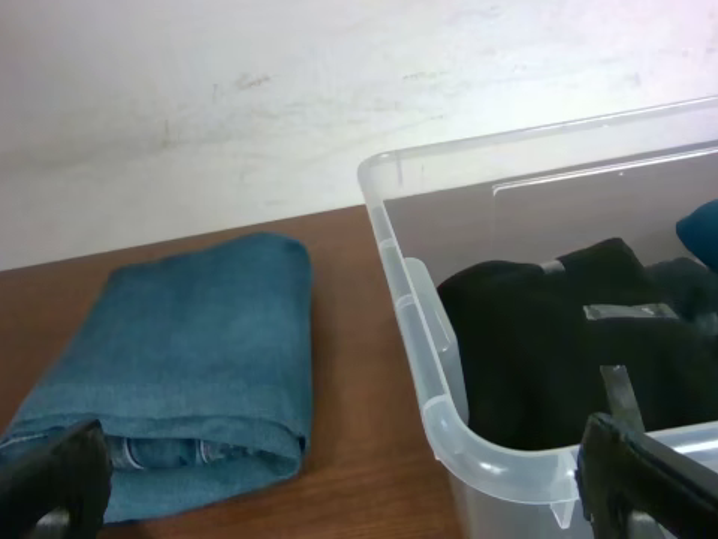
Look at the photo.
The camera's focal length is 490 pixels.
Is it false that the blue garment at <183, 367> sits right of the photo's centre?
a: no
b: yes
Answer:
b
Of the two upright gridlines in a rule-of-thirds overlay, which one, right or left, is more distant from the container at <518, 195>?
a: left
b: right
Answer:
a
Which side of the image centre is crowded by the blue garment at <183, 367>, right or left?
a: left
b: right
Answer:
a
